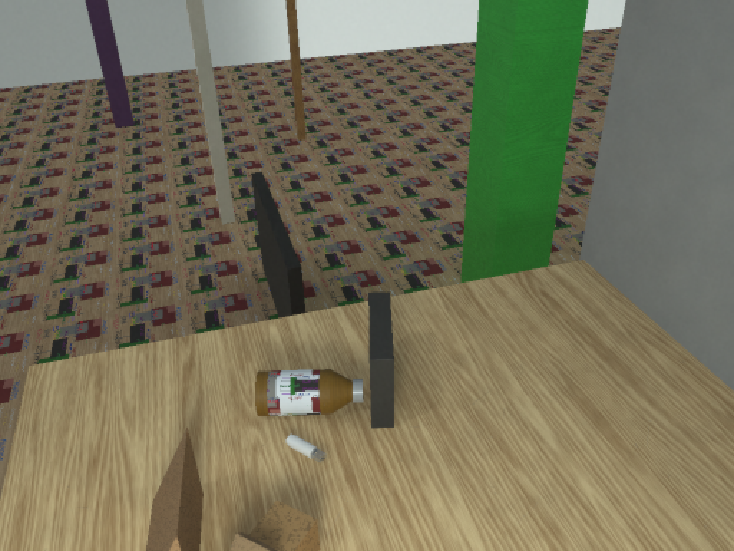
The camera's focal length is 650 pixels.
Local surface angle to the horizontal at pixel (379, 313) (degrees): 0
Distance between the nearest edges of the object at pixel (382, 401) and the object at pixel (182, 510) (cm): 22
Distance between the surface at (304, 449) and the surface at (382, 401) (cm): 11
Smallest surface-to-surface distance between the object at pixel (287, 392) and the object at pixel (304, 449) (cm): 3
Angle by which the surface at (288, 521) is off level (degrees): 0
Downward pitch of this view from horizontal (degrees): 33
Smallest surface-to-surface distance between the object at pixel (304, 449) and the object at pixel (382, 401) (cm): 7
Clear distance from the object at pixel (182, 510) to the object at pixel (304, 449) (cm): 11
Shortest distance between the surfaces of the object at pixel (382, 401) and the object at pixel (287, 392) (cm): 1
